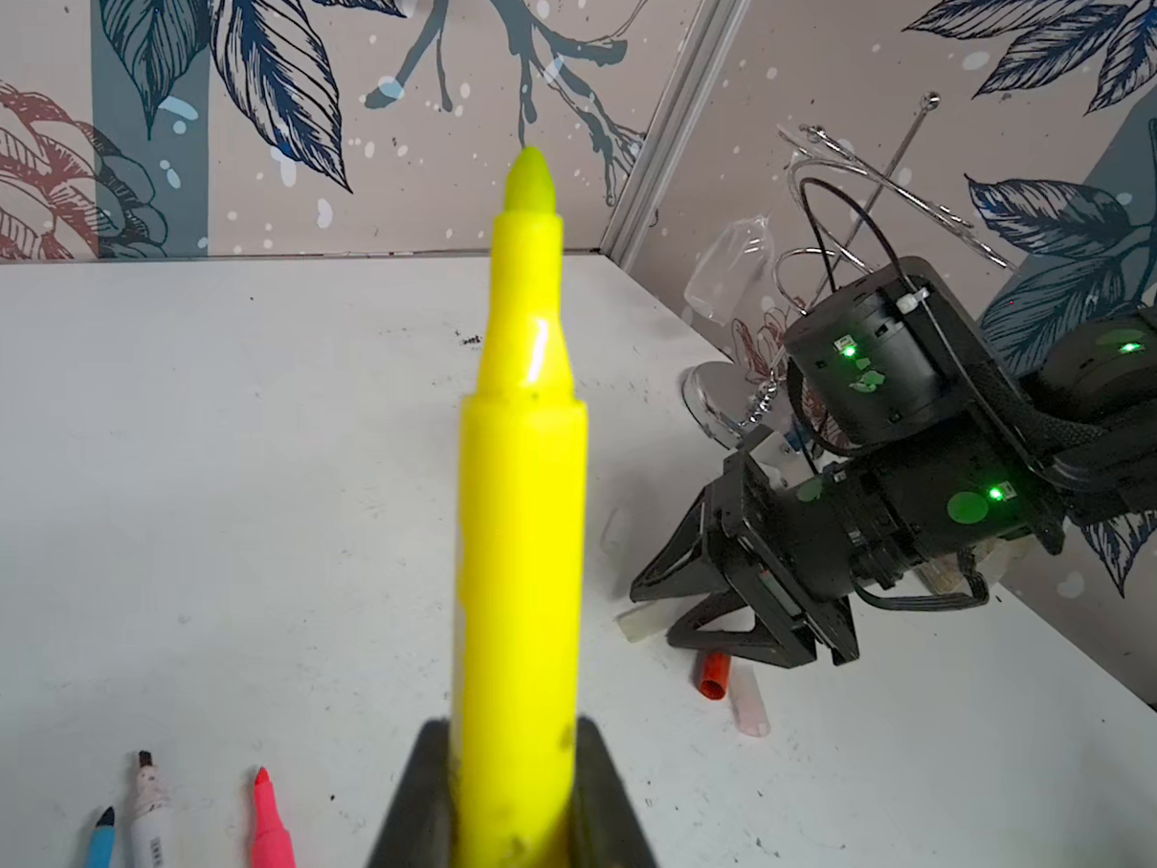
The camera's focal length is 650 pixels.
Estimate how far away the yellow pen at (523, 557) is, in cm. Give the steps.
Actual size ≈ 1.3 cm
Opposite edges: (460, 555), (582, 560)
Size in pixels = √((582 − 460)² + (560 − 555)²) = 122 px
Depth = focal length × actual size / size in pixels = 650 × 1.3 / 122 = 6.9 cm
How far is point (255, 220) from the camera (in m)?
0.615
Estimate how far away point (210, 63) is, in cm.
52.4
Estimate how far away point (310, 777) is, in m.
0.281
